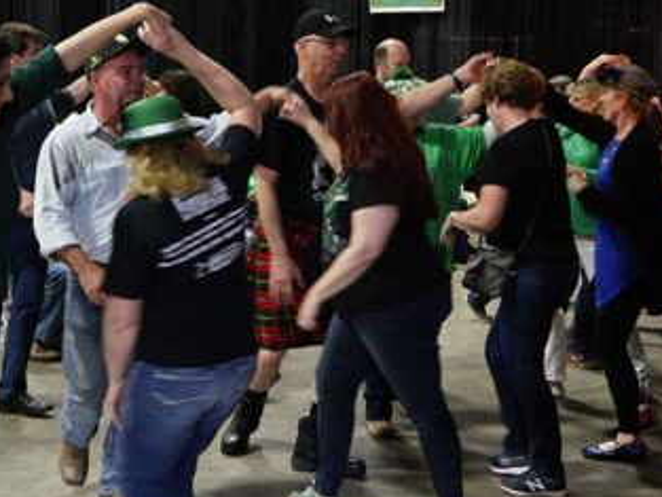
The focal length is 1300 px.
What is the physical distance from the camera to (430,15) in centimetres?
1308

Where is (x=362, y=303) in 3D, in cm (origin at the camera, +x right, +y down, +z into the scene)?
(9, 16, 370)

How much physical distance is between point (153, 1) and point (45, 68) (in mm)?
11515

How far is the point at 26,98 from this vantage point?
3.06 meters

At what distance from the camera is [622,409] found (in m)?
5.01

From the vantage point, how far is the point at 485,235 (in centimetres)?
448

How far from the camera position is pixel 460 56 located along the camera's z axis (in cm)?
1303

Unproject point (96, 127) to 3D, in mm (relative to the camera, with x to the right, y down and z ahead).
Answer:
(-730, -375, 4022)

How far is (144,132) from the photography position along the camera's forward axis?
286 centimetres

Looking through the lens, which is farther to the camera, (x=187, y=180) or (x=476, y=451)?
(x=476, y=451)

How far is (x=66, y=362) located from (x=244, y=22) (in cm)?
998

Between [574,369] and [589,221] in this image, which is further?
[574,369]

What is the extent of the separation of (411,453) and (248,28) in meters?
9.41

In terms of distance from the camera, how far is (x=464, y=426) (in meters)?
5.56

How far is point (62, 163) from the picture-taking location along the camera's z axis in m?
4.01

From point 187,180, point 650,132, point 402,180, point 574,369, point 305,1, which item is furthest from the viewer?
point 305,1

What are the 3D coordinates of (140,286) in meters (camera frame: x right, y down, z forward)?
(-0.42, 0.08, 2.90)

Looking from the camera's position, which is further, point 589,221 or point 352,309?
point 589,221

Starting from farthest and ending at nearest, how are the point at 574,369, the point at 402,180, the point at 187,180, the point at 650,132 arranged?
the point at 574,369
the point at 650,132
the point at 402,180
the point at 187,180

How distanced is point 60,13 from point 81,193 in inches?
438

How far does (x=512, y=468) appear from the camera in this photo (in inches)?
187

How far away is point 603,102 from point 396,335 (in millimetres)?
1580

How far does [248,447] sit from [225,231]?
2242 millimetres
